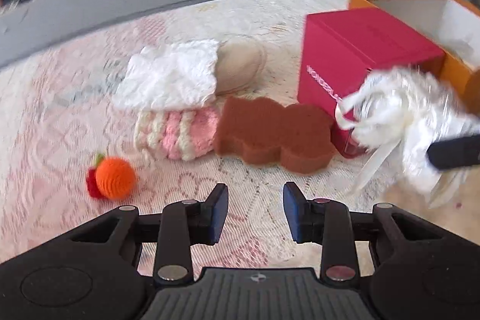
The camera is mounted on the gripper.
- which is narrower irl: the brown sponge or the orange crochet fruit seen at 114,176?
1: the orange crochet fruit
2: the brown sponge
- 1: the orange crochet fruit
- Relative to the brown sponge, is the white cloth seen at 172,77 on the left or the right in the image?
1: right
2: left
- 2: left
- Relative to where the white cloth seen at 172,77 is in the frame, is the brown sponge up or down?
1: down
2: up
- 1: down
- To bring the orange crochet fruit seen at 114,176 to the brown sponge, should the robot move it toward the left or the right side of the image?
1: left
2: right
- 2: right
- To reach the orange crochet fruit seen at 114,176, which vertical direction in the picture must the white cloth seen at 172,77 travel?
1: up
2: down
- 2: down
